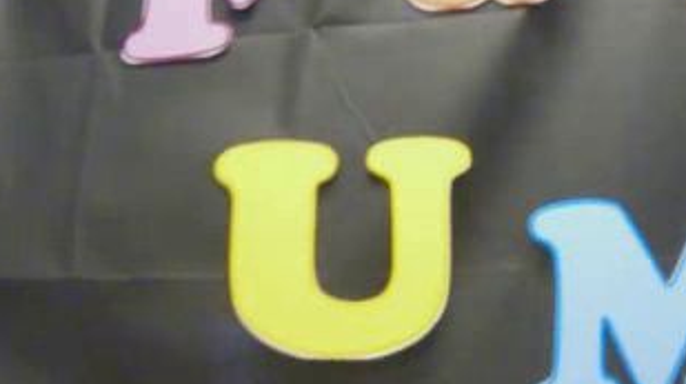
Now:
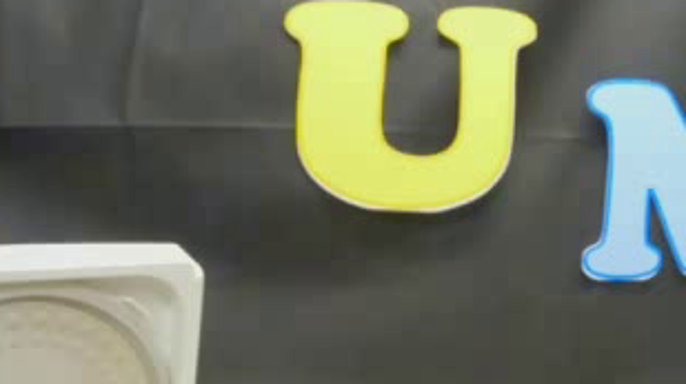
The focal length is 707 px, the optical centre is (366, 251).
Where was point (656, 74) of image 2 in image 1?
[606, 189]
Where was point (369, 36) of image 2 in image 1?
[298, 179]
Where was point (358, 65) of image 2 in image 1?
[288, 210]
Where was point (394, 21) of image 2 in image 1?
[322, 160]
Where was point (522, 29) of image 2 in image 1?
[455, 158]
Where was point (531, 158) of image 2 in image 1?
[476, 293]
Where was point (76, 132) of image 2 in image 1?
[29, 280]
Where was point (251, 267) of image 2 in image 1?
out of view
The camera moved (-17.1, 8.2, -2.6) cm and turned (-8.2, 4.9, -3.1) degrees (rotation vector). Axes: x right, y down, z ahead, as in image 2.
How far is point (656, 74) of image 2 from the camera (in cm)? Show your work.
In image 1: (606, 189)
Lens distortion: too large to triangulate
Depth ≈ 94.5 cm
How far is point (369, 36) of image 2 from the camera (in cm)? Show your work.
In image 1: (298, 179)
Lens distortion: too large to triangulate
Depth ≈ 96.2 cm
